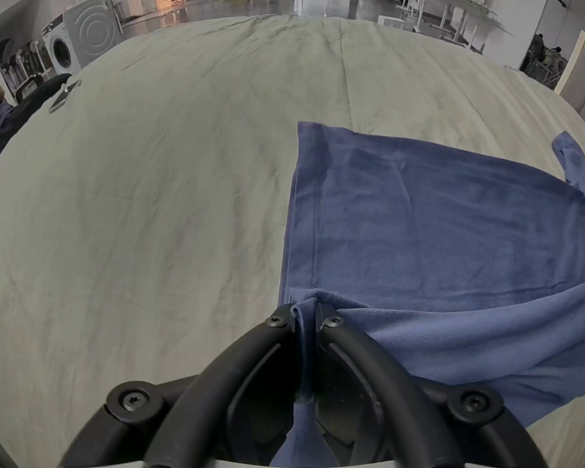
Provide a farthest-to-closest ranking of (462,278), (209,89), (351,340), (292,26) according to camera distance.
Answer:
1. (292,26)
2. (209,89)
3. (462,278)
4. (351,340)

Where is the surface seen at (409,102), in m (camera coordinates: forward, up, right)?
(0.251, 0.172, 0.155)

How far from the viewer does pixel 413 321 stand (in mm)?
127

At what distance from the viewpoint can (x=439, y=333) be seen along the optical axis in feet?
0.393

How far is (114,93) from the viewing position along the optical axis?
11.58 inches

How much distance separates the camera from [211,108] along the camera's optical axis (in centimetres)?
24.1

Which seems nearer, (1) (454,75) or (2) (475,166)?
(2) (475,166)

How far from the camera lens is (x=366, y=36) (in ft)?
1.320

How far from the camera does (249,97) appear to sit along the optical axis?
25.0 cm

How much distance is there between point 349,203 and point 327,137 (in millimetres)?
80

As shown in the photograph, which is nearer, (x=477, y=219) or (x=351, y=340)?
(x=351, y=340)

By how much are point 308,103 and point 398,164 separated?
127mm

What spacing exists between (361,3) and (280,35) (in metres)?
4.733

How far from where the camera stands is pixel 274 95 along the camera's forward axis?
250 mm

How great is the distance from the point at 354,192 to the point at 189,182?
0.459 feet

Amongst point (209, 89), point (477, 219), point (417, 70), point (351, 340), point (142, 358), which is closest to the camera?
point (351, 340)

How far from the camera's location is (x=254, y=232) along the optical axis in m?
0.165

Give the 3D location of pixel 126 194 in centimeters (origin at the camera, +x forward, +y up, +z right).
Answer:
(18.4, 3.2, -15.6)

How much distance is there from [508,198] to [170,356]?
1.089 ft

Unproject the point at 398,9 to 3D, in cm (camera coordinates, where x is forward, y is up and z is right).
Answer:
(280.6, 437.5, 207.9)

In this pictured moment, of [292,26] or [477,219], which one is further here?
[292,26]

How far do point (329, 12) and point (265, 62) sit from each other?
3.598 m

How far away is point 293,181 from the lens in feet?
0.610
